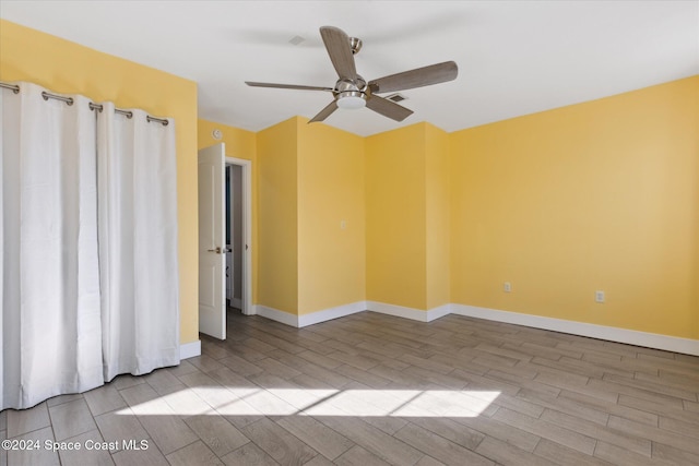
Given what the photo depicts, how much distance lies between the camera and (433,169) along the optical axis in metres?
4.50

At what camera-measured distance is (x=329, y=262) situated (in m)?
4.55

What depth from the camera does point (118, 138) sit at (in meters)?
2.60

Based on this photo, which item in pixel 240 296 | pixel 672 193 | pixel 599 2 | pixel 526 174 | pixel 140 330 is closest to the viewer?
pixel 599 2

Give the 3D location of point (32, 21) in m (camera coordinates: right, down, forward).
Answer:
(-2.19, -1.47, 2.24)

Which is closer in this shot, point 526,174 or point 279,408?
point 279,408

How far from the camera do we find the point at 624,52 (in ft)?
8.82

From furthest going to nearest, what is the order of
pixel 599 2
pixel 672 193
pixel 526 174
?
1. pixel 526 174
2. pixel 672 193
3. pixel 599 2

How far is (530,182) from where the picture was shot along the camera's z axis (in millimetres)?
4098

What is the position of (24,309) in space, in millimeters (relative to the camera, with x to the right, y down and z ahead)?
(-2163, 509, 2160)

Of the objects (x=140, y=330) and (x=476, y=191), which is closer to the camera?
(x=140, y=330)

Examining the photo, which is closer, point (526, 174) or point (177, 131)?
point (177, 131)

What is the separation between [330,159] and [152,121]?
2288 mm

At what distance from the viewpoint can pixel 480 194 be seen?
4539 millimetres

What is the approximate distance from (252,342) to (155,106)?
2.51 metres

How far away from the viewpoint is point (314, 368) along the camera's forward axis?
288cm

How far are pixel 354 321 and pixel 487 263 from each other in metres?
2.00

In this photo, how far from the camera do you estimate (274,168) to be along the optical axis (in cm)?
448

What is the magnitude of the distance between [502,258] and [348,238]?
2143mm

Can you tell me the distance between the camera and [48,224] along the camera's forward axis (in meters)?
2.25

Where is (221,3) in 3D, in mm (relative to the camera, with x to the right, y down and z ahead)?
(-835, -1492, 2111)

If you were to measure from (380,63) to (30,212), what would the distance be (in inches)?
112

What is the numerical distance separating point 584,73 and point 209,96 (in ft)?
12.3
